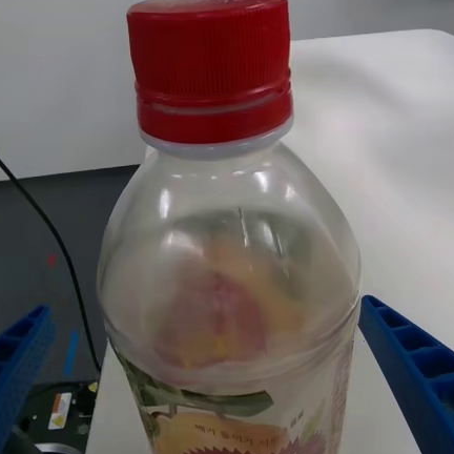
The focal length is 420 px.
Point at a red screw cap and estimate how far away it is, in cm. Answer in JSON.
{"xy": [211, 64], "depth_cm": 6.8}
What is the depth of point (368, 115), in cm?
54.9
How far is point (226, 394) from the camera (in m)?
0.086
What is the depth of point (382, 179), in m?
0.411
